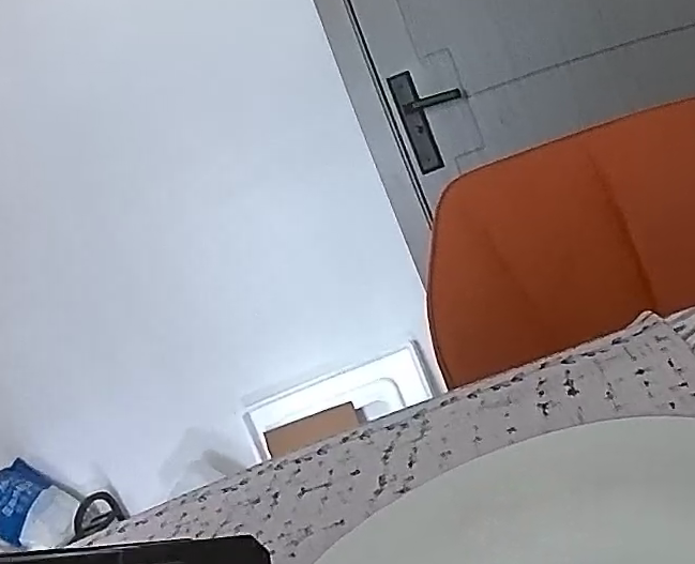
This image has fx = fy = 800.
Measured from the camera, point [2, 34] is 1.95 m away.
From where the picture was taken, point [548, 265] is about 0.84 m away.
Weighing point [649, 426] against point [635, 70] for camera distance, the nearer is point [649, 426].
In this image, the depth of point [621, 315] is roughly 0.83 m.
The scene depth at point [187, 389] is 2.02 m.
Relative to the camera, point [111, 239] sits at a depth of 1.99 m.
The distance of point [548, 265] from point [111, 239] is about 1.42 m.
